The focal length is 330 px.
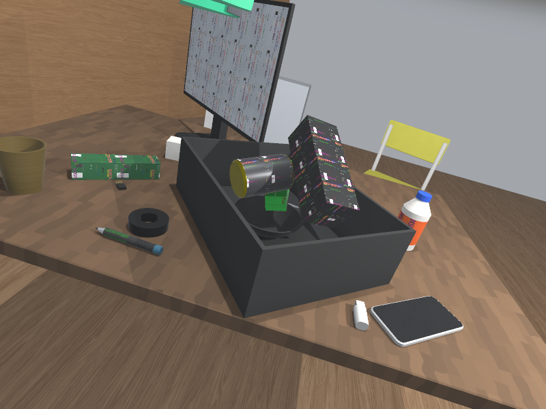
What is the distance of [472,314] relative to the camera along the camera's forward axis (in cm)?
58.7

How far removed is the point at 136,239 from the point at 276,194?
0.901ft

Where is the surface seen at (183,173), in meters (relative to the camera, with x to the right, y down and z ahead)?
(-0.191, -0.066, 0.693)

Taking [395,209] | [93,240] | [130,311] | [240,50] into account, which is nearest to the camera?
[93,240]

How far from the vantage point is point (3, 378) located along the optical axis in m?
1.067

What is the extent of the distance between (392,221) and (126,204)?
507 millimetres

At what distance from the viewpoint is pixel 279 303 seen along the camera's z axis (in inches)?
18.76

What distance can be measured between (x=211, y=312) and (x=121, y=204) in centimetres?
30.7

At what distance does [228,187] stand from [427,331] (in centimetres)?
51.5

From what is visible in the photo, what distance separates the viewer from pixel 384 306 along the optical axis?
537 millimetres

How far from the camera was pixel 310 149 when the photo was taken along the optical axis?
0.589 metres

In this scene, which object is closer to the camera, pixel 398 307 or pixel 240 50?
pixel 398 307

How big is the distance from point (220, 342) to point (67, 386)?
1.800 feet

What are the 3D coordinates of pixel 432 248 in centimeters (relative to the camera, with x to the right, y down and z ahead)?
(38.1, 10.5, 77.8)

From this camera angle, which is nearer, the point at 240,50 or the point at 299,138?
the point at 299,138

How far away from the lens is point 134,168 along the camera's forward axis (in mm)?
717

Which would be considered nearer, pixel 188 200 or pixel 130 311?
pixel 188 200

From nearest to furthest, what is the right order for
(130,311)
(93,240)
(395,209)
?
1. (93,240)
2. (395,209)
3. (130,311)

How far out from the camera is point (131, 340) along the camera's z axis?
1.292 meters

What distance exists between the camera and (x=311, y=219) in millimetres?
567

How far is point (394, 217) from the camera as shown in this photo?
1.922ft

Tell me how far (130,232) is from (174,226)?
77 millimetres

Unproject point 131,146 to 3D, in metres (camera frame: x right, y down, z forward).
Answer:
(-0.386, -0.157, 0.886)
